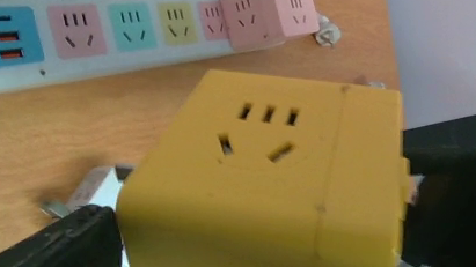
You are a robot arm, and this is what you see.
Query: Seen from the camera, which direction should I sweep my arm to get from the long white power strip over to the pink cube at pixel [266, 5]: right or left?
Result: right
Query: After swapping the positions of the long white power strip and the pink cube at pixel [266, 5] in an editor, which side of the pink cube at pixel [266, 5] is the long white power strip on, right or left?
Result: right
